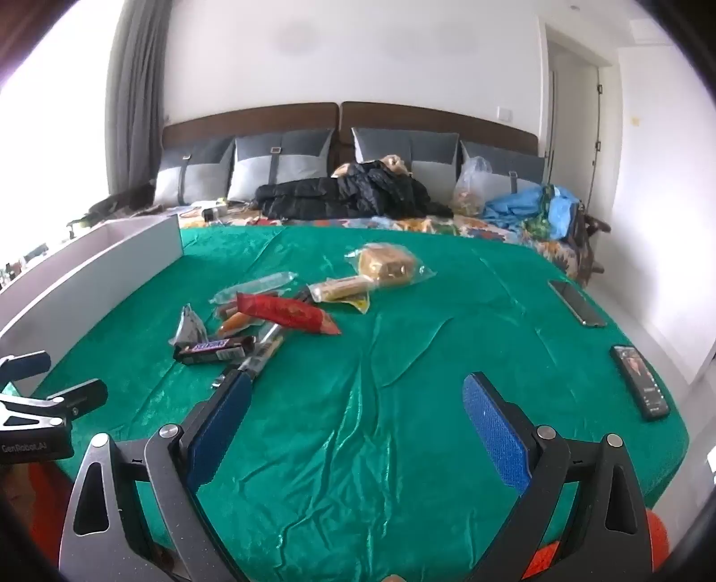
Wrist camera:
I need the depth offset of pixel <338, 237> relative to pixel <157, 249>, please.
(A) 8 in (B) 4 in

A

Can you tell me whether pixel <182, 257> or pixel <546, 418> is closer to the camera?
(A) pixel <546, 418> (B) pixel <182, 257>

A

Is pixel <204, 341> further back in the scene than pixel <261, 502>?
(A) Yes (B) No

A

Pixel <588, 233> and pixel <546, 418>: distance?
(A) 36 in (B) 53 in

B

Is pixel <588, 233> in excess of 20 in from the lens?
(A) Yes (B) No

A

